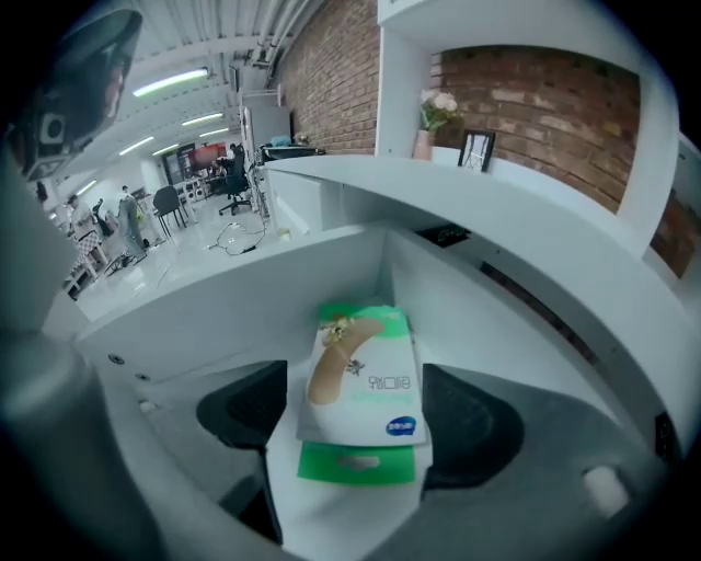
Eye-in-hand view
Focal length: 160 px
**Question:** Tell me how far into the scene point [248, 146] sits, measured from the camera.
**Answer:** 1.80 m

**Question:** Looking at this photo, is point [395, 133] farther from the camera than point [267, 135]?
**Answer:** nope

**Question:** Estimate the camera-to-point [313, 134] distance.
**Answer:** 1.44 m

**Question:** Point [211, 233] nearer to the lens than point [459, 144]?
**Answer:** nope

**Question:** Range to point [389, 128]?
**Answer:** 0.45 m

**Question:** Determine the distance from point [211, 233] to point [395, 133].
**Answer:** 2.43 m

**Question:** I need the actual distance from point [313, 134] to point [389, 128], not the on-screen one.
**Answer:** 1.55 m

